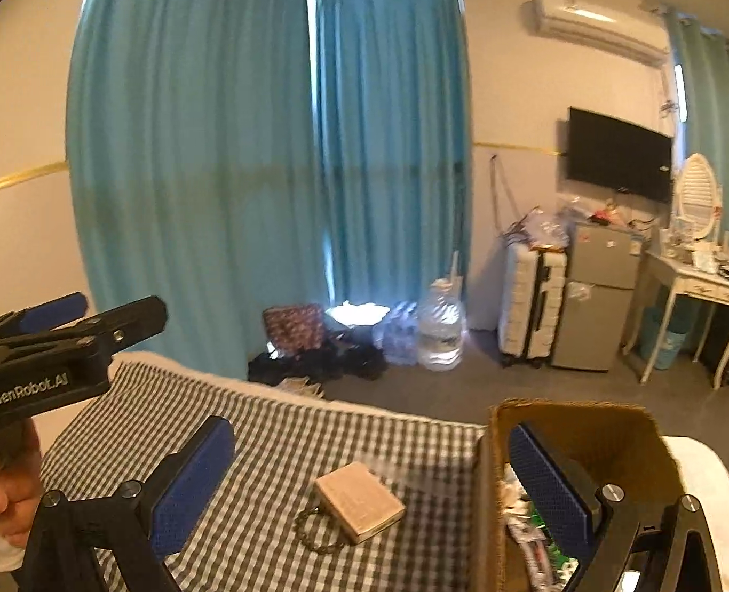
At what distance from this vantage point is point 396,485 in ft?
1.378

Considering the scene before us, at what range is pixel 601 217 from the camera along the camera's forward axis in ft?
4.478

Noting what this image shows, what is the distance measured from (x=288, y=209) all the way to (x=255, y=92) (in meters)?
0.703

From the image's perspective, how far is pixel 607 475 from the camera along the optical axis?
32.7 cm

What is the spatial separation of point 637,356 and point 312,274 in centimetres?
221.2

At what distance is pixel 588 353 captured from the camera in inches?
57.93

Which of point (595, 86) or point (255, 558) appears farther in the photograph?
point (595, 86)

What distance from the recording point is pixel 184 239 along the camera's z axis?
1.088 metres

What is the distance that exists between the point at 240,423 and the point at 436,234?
1720 millimetres

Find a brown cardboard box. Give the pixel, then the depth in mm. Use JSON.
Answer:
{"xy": [581, 431], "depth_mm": 334}

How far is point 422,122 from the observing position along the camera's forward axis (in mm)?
1767

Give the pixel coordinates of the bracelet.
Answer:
(314,529)

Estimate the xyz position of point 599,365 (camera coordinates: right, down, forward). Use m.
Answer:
(1.316, 0.359, 1.478)

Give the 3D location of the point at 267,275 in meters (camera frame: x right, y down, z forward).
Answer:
(-0.520, -0.115, 1.711)

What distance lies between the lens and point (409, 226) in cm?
205.1

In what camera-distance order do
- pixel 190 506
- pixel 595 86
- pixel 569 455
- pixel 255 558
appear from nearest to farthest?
pixel 190 506, pixel 255 558, pixel 569 455, pixel 595 86

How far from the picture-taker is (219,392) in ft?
2.007

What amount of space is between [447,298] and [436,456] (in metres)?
1.157

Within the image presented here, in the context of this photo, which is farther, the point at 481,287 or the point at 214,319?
the point at 481,287
